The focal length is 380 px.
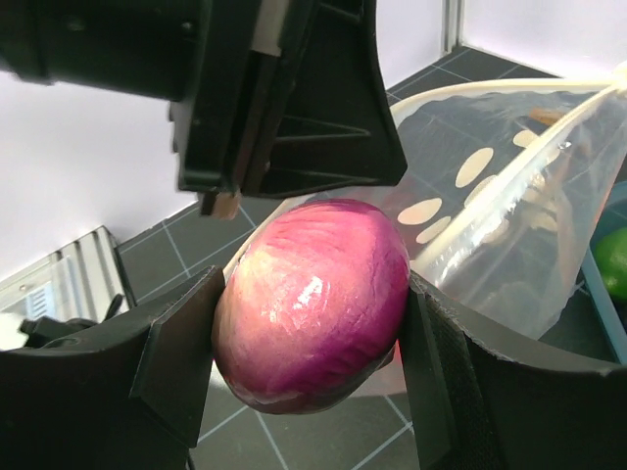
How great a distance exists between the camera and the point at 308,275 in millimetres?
108

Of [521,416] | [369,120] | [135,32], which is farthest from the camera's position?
[369,120]

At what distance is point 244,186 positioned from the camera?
0.408ft

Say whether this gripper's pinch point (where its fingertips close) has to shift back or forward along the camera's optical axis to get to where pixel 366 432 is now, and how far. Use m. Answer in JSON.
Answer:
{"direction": "forward", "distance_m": 0.187}

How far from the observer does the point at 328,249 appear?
11.2 centimetres

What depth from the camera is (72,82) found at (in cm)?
9.1

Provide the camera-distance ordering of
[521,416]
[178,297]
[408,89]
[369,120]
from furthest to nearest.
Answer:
1. [408,89]
2. [369,120]
3. [178,297]
4. [521,416]

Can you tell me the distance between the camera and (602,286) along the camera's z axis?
295 millimetres

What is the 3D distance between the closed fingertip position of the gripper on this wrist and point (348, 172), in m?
0.047

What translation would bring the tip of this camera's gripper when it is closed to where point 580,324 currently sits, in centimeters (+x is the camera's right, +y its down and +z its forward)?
(24.8, 6.5, 20.1)

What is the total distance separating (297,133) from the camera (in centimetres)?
12.8

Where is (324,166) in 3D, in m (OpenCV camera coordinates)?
(0.004, -0.026, 0.150)

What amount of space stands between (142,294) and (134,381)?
462 mm

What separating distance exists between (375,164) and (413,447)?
10.63 inches

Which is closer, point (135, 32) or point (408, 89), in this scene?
point (135, 32)

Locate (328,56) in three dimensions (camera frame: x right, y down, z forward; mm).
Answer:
(4, -55, 118)

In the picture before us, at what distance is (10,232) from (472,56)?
79.1cm

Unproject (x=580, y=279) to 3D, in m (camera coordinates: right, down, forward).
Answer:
(0.263, 0.045, 0.377)

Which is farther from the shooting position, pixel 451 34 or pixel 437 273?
pixel 451 34

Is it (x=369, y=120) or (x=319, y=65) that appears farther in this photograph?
(x=369, y=120)

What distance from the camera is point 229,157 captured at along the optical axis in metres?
0.116

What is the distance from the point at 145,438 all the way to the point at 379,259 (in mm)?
74

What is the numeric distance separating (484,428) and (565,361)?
0.022 metres

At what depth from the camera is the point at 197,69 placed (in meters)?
0.088

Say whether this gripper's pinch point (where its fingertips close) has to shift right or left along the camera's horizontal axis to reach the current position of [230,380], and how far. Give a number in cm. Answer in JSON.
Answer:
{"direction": "left", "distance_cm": 2.2}

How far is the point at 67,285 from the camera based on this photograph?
1.761 ft
